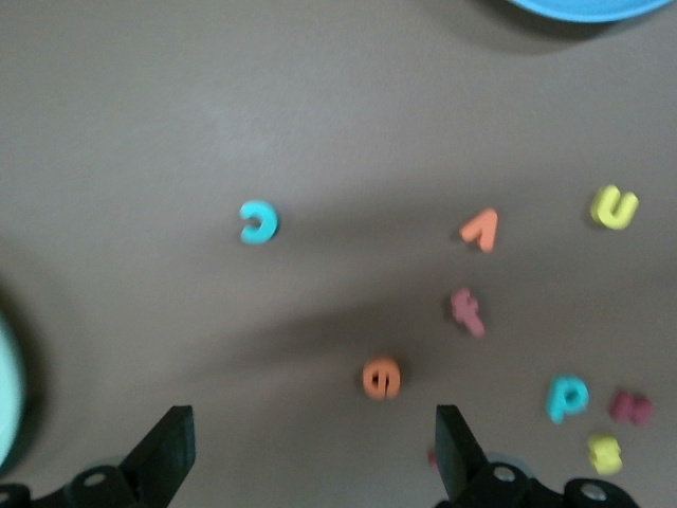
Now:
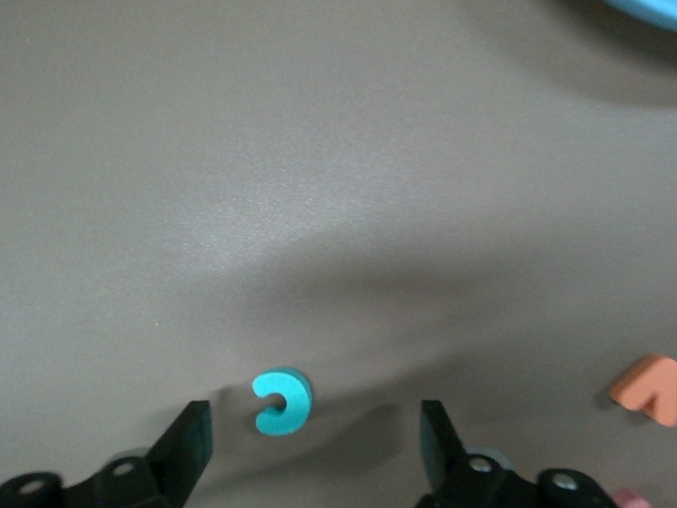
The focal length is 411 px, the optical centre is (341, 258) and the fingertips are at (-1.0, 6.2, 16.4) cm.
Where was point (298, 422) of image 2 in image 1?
[268, 236]
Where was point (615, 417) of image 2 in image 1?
[459, 245]
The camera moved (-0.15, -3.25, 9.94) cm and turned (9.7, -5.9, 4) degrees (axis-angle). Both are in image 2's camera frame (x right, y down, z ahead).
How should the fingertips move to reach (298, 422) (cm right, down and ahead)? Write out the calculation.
In image 1: (268, 236)
Lens distortion: small
Without the rotation = (268, 236) rotated by (-9.7, 5.9, -4) degrees = (312, 309)
Disparity in y = 309 − 422 = -113 px
Pixels from centre = 309 − 258 = 51 px
Depth = (focal length × move down − pixels from centre × move ahead) ÷ disparity = (411 × (-3.25) − 51 × 9.94) ÷ (-113) = (-1335.75 − 506.94) ÷ (-113) = -1842.69 ÷ (-113) = 16.3 cm
Right of the camera = (x − centre x) × depth ÷ focal length = (298 − 341) × 16.3 ÷ 411 = -1.7 cm
Down from the camera = (y − centre y) × depth ÷ focal length = (422 − 258) × 16.3 ÷ 411 = 6.5 cm
From the fingertips = (right, down, depth) − fingertips = (-1.7, 6.5, 16.3) − (-1.0, 6.2, 16.4) = (-0.7, 0.3, -0.1) cm
If I closed now, would that point be between the fingertips? yes
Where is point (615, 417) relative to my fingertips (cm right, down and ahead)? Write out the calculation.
In image 1: (459, 245)
Lens distortion: small
Without the rotation = (459, 245) rotated by (-9.7, 5.9, -4) degrees = (509, 306)
Disparity in y = 306 − 417 = -111 px
Pixels from centre = 306 − 258 = 48 px
Depth = (focal length × move down − pixels from centre × move ahead) ÷ disparity = (411 × (-3.25) − 48 × 9.94) ÷ (-111) = (-1335.75 − 477.12) ÷ (-111) = -1812.87 ÷ (-111) = 16.3 cm
Right of the camera = (x − centre x) × depth ÷ focal length = (615 − 341) × 16.3 ÷ 411 = 10.9 cm
Down from the camera = (y − centre y) × depth ÷ focal length = (417 − 258) × 16.3 ÷ 411 = 6.3 cm
From the fingertips = (right, down, depth) − fingertips = (10.9, 6.3, 16.3) − (-1.0, 6.2, 16.4) = (11.9, 0.1, -0.1) cm
If I closed now, would that point be between the fingertips? no
